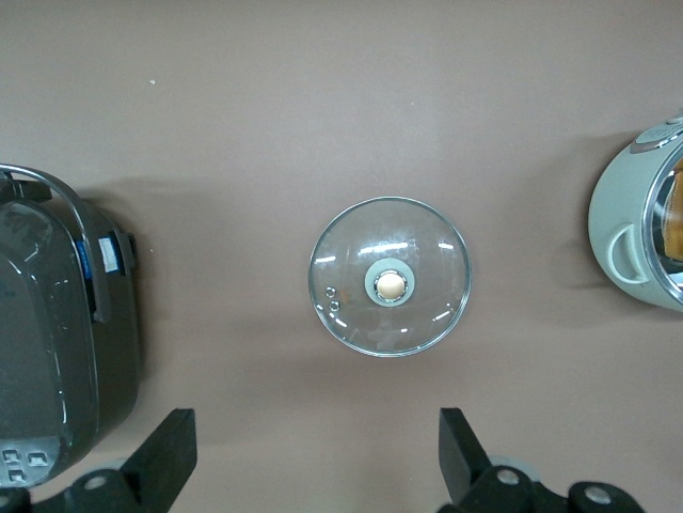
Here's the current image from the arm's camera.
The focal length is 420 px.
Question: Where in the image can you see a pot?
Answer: (637, 231)

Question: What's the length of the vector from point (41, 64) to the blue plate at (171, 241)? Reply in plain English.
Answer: I can't tell, because I don't see any blue plate.

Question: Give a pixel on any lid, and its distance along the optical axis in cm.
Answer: (391, 277), 58.3 cm

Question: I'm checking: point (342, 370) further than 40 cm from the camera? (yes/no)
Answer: yes

